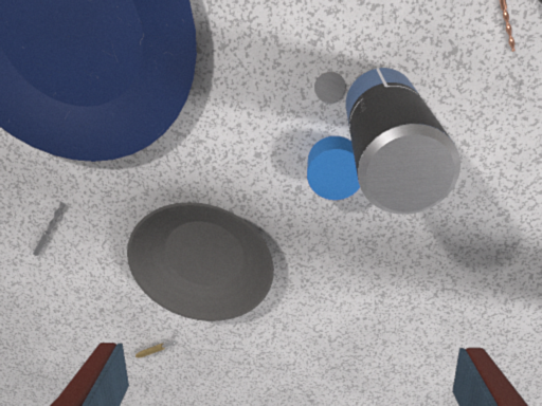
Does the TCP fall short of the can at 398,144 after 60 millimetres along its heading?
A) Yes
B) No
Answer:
A
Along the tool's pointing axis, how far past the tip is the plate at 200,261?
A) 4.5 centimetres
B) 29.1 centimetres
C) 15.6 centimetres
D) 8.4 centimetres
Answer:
B
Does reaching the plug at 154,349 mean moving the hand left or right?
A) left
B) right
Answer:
A
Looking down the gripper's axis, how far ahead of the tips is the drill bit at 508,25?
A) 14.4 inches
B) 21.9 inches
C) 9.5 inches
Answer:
C
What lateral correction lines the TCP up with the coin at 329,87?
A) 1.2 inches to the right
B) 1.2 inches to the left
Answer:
A
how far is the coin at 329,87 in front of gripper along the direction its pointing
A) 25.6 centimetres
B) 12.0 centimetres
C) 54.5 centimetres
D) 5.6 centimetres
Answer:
A
